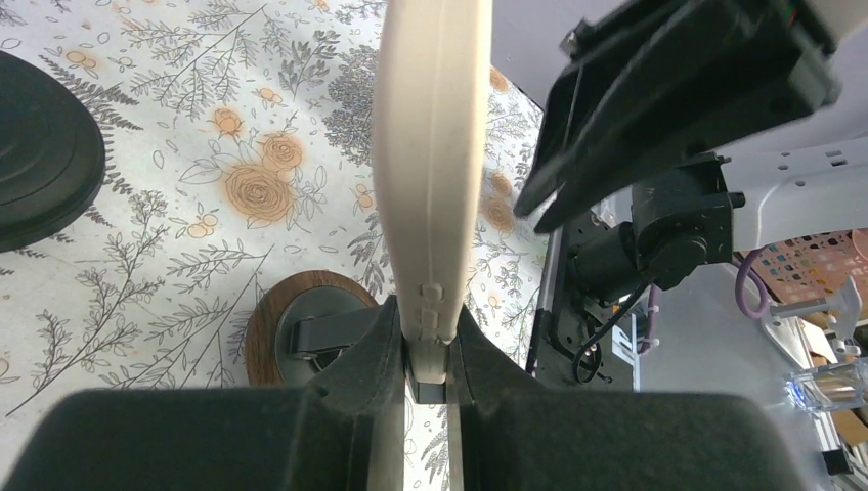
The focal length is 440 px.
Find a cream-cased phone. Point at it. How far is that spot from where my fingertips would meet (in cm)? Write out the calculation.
Where the fingertips would meet: pixel (429, 305), depth ≈ 14.9 cm
Cream-cased phone: pixel (435, 45), depth ≈ 5.5 cm
Ahead = object depth - fingertip depth = 5.5 - 14.9 = -9.4 cm
Right of the fingertips ≈ 0.2 cm
Down from the fingertips ≈ -4.5 cm
Total distance = sqrt(ahead^2 + right^2 + down^2) = sqrt((-9.4)^2 + 0.2^2 + (-4.5)^2) = 10.4 cm
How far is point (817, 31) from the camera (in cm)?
16.0
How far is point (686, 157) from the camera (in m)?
0.194
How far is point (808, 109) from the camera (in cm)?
16.4
